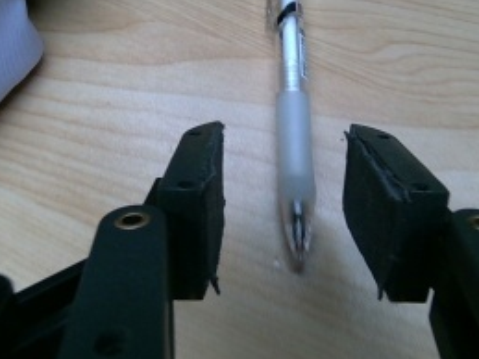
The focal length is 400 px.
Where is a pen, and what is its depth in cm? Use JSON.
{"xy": [287, 99], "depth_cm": 14.2}
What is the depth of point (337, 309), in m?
0.113
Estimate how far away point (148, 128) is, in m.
0.143
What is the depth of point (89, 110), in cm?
14.7
